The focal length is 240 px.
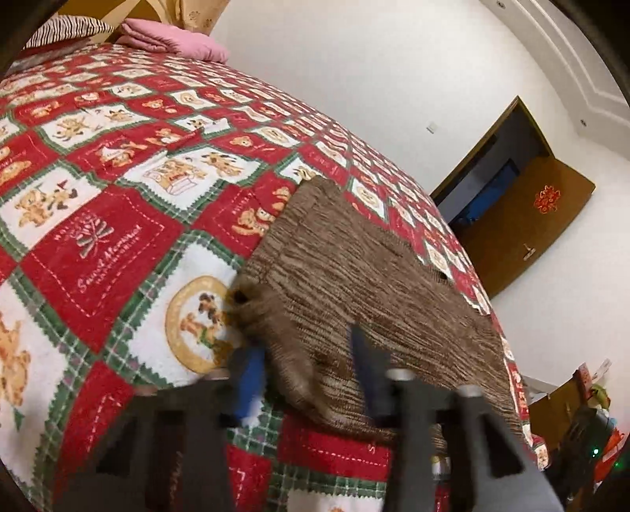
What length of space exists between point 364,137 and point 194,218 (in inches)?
82.21

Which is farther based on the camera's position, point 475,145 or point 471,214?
point 471,214

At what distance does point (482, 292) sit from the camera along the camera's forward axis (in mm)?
537

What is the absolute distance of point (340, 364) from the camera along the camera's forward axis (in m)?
0.138

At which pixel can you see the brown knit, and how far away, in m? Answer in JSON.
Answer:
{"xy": [354, 284], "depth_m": 0.185}

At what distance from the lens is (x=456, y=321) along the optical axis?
26.3 centimetres

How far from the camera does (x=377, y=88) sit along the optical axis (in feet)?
5.008

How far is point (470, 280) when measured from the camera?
0.499 metres

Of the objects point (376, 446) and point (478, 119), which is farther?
point (478, 119)

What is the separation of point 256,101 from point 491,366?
0.747 meters

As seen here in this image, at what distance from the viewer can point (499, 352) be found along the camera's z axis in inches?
11.30

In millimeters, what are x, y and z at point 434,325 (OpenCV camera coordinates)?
(131, 59, 219)

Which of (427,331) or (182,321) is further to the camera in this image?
(427,331)

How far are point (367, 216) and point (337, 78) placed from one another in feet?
6.169

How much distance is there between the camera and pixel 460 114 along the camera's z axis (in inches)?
59.72

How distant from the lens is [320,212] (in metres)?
0.225

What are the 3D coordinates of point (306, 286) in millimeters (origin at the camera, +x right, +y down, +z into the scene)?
(-1, 12, 153)

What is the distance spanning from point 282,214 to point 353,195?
0.669ft
